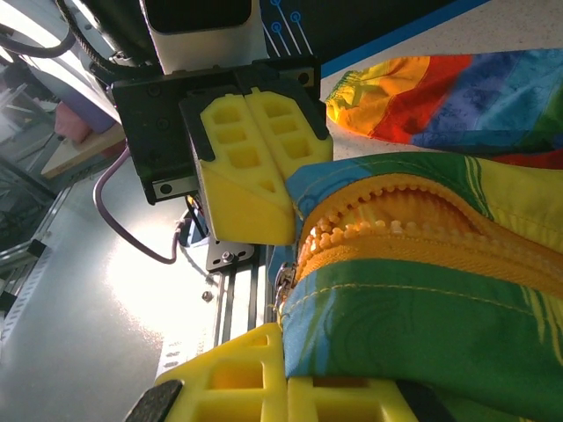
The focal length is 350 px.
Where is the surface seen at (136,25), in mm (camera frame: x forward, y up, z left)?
(192, 107, 82)

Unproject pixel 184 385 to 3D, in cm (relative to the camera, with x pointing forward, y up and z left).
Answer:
(6.1, -3.1, 1.8)

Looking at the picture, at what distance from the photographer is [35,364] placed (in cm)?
46.5

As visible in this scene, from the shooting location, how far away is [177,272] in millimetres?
447

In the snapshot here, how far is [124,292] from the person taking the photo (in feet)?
1.55

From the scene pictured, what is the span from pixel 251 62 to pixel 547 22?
0.45m

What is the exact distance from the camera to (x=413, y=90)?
44.4 cm

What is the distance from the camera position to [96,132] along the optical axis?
32.30 inches

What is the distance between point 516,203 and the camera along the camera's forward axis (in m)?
0.09

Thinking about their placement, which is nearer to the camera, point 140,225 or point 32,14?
point 32,14

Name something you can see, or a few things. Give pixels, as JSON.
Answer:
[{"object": "metal slider", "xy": [283, 288]}]

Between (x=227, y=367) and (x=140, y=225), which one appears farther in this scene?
(x=140, y=225)

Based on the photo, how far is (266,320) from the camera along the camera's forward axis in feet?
1.11

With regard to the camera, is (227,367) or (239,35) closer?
(227,367)

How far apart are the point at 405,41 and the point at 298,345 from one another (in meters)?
0.59

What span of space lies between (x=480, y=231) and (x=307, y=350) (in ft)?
0.16

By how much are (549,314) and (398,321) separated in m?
0.03

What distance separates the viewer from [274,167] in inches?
4.76
